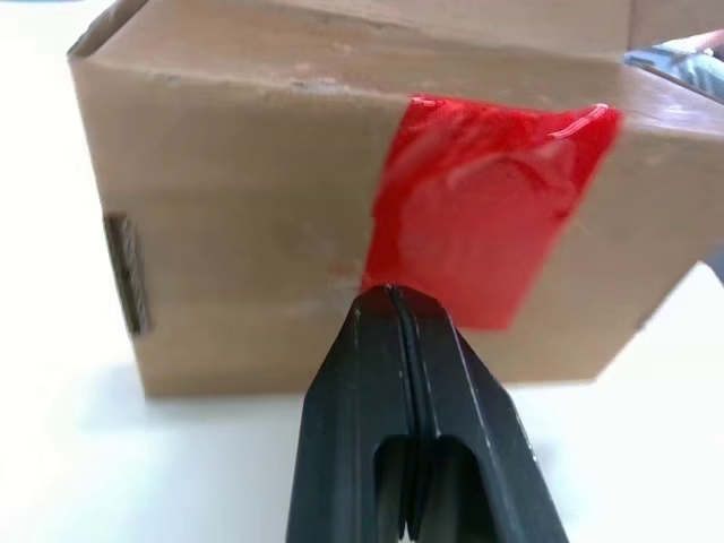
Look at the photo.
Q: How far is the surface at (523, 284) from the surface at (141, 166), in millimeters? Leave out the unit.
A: 83
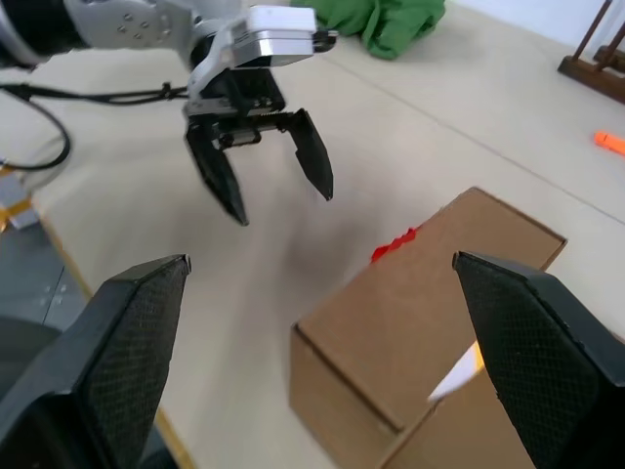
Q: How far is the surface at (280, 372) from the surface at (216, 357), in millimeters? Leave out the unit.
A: 40
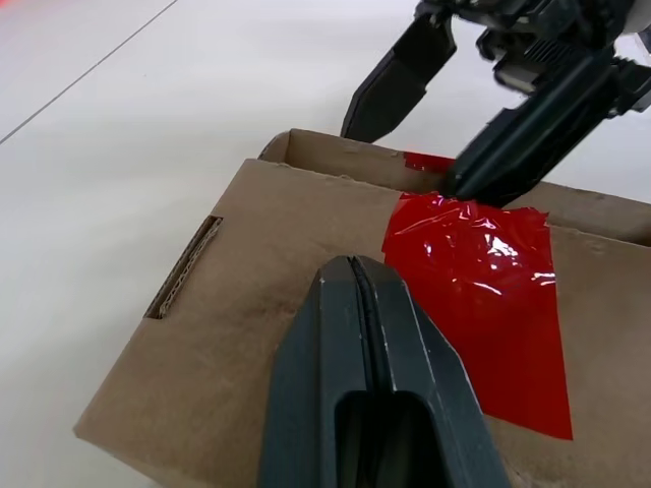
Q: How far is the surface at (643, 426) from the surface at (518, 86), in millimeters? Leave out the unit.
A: 115
